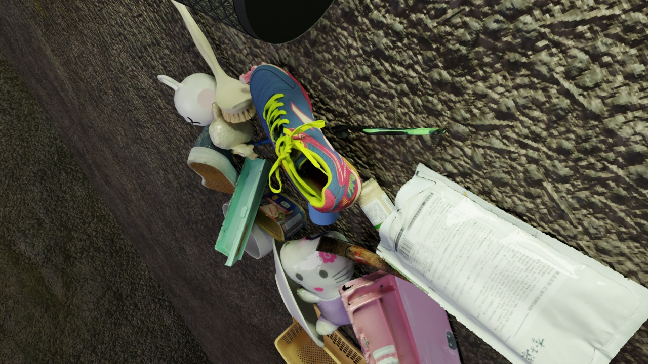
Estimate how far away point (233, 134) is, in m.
0.762
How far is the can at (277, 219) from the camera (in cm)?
85.7
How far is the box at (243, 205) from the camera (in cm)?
81.3
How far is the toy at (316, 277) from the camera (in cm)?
79.9
